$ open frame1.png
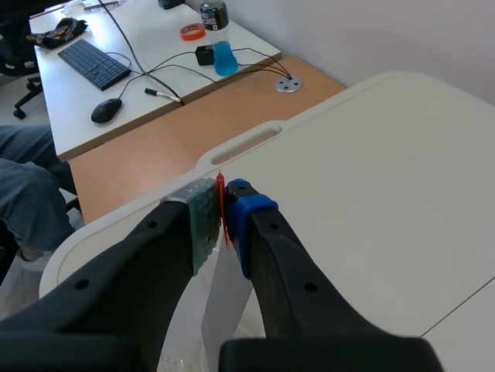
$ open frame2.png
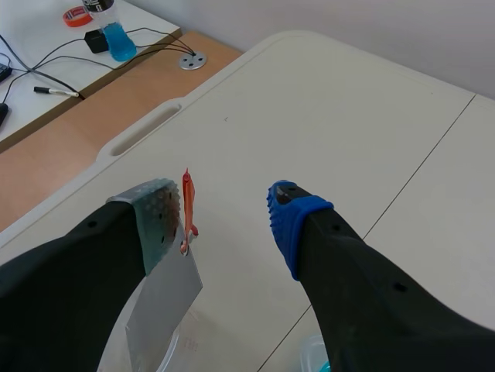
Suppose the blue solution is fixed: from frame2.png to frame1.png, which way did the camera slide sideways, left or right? Left.
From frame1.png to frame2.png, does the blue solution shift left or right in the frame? Left.
